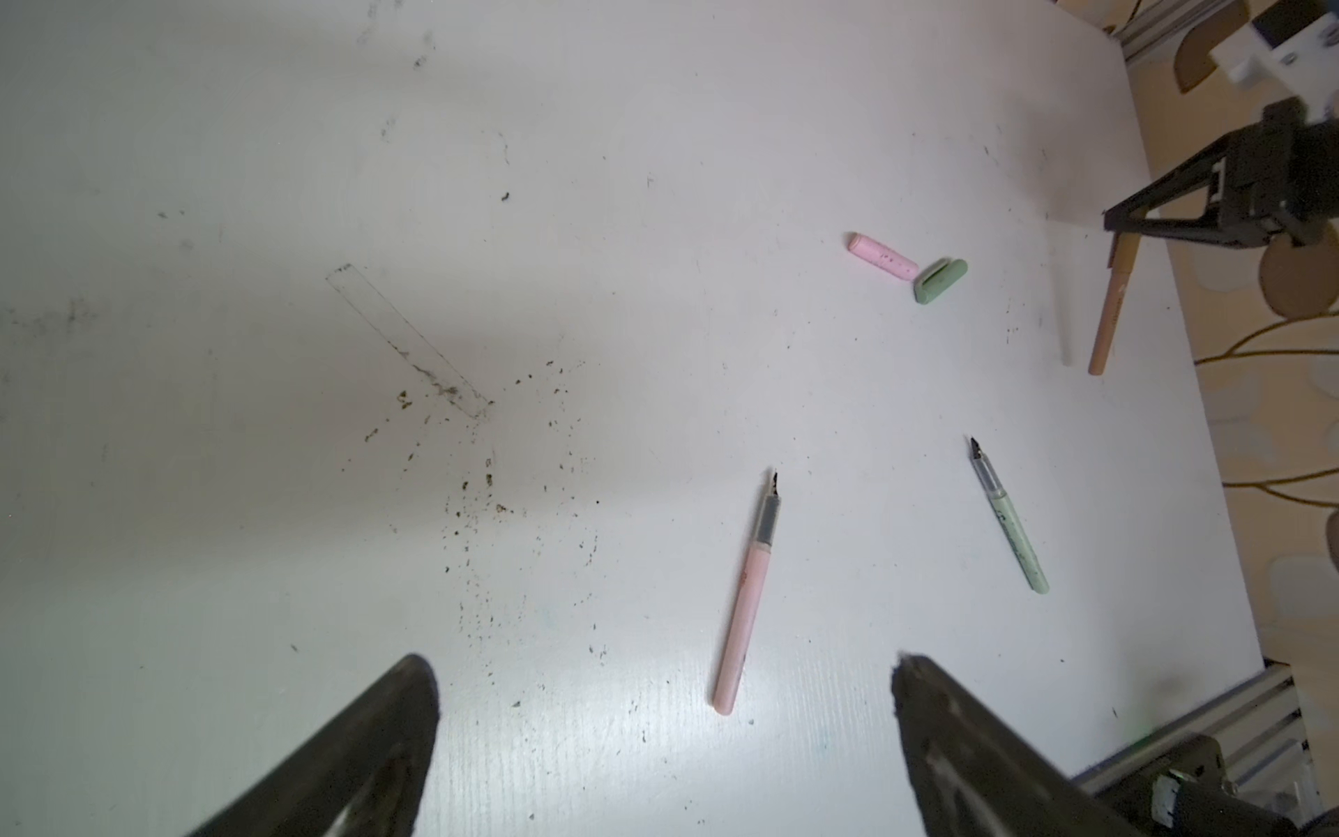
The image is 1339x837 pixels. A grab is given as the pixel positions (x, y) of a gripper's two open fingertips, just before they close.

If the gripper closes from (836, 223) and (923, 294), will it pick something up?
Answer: No

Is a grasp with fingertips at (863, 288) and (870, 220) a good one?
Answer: Yes

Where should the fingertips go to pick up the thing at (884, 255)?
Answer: [[877, 298], [890, 229]]

